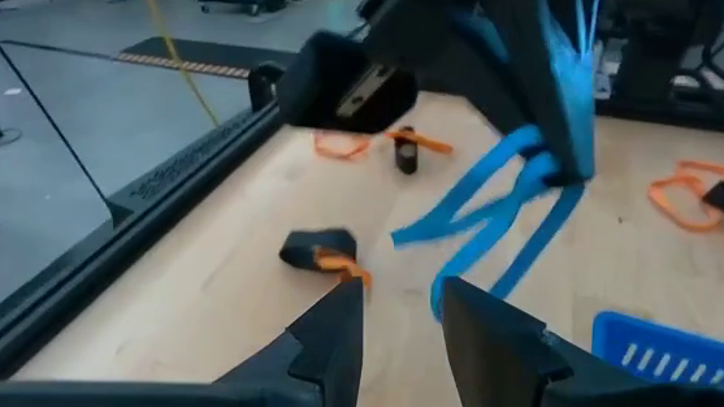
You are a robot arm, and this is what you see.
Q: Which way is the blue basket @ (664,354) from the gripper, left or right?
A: I'm going with right.
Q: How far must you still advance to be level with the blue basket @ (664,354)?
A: Around 6.4 centimeters to go.
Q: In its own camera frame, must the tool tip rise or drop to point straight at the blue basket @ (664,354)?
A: It has to go down to point at the blue basket @ (664,354).
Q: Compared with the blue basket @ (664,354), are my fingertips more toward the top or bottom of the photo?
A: The fingertips are nearer the top of the photo than the blue basket @ (664,354).
